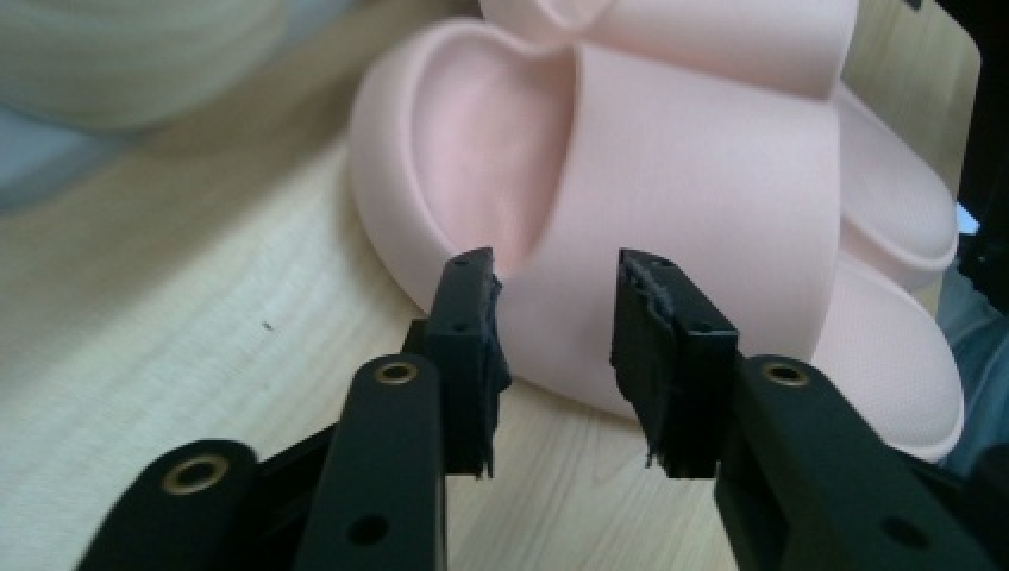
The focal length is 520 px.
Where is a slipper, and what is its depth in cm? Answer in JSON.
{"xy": [577, 151], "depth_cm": 13.5}
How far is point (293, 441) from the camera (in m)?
0.139
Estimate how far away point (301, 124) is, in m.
0.173
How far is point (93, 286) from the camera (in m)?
0.136
